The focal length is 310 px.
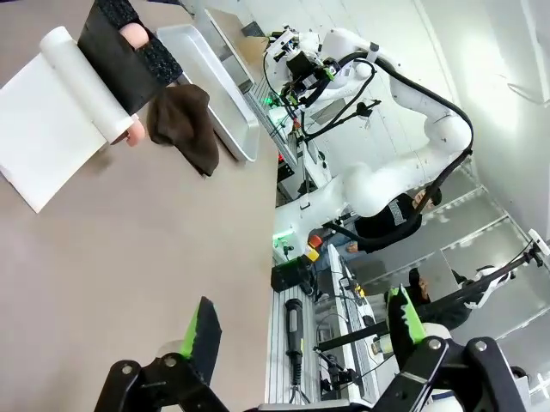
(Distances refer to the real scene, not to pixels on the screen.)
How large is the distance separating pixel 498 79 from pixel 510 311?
89.67 inches

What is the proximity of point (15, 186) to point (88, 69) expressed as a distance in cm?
11.0

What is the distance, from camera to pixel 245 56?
212.0 centimetres

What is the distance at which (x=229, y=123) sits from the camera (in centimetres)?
72.6

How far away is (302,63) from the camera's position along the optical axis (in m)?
0.65

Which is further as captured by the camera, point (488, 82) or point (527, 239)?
point (527, 239)

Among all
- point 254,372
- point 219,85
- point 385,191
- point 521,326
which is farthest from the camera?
point 521,326

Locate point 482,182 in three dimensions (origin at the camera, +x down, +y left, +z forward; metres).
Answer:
(-0.554, -2.801, 3.686)

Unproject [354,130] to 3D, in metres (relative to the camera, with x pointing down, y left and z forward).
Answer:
(-1.104, -0.881, 3.576)

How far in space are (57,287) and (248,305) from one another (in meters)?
0.29

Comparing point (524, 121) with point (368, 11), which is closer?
point (524, 121)

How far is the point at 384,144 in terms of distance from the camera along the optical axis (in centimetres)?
364.6

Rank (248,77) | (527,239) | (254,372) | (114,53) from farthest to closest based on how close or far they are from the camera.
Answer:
(527,239), (248,77), (254,372), (114,53)

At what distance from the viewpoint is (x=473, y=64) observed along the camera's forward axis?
2.44 metres

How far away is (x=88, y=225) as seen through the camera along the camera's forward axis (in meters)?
0.25

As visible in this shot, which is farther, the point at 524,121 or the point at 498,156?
the point at 498,156

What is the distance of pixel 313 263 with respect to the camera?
1.24 meters

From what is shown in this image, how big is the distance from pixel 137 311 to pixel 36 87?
0.21 m

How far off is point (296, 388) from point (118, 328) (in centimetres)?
58.9

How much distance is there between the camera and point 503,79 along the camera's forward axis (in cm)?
203.9

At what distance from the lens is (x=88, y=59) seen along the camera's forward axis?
0.18 metres

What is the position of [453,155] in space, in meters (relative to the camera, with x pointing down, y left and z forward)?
(-0.202, -0.522, 0.832)

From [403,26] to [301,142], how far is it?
82.17 inches
